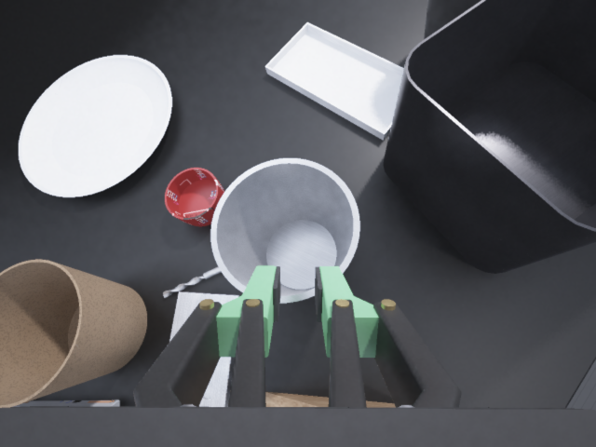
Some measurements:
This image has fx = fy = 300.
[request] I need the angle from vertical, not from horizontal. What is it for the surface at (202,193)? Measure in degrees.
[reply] 90 deg
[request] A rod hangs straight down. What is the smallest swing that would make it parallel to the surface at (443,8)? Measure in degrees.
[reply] 8 deg
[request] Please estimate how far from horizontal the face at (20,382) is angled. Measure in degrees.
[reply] 85 deg
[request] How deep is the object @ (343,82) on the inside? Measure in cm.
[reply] 0.8 cm
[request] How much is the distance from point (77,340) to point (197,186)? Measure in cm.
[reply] 15.7 cm
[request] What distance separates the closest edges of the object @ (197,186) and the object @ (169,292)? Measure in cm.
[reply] 4.2 cm
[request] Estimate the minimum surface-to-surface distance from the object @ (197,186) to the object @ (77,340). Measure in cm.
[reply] 7.3 cm
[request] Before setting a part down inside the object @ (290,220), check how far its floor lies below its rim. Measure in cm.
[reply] 7.9 cm
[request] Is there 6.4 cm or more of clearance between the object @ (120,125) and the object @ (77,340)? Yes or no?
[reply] Yes
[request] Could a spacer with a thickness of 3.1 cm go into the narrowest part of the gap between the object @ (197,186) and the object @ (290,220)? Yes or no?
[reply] Yes
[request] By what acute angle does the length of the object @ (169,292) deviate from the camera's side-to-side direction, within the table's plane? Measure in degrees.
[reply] 23 deg
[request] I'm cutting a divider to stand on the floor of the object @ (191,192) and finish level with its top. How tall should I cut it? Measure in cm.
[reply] 1.9 cm
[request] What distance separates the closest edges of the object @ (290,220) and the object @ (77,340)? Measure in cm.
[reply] 9.3 cm
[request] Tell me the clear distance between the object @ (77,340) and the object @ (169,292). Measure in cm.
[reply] 2.0 cm
